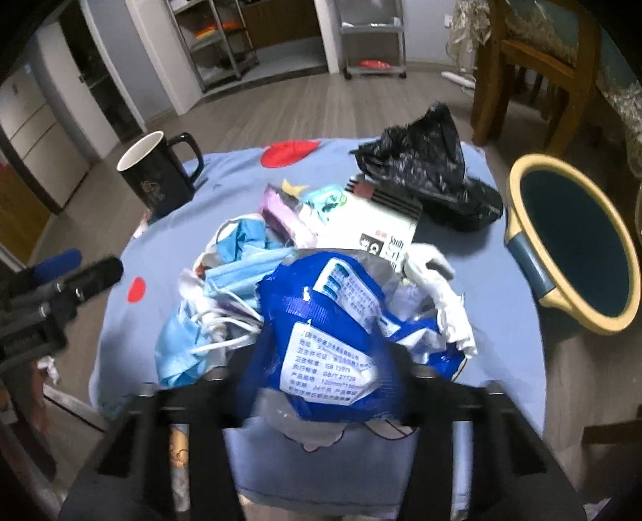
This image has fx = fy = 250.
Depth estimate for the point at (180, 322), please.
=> Approx. 16.5 centimeters.
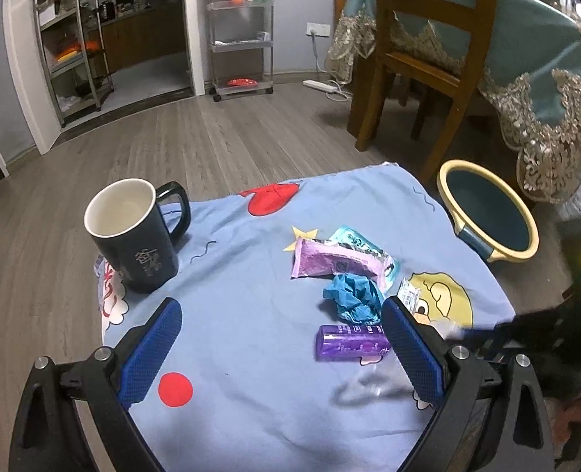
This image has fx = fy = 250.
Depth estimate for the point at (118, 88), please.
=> Approx. 164.9 centimeters.
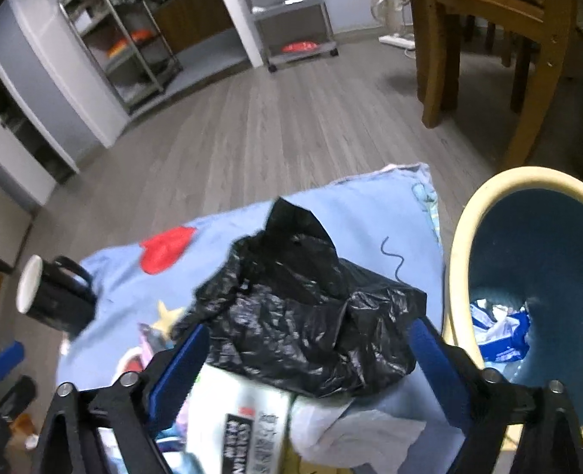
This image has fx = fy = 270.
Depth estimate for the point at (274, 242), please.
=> Approx. 14.8 centimeters.
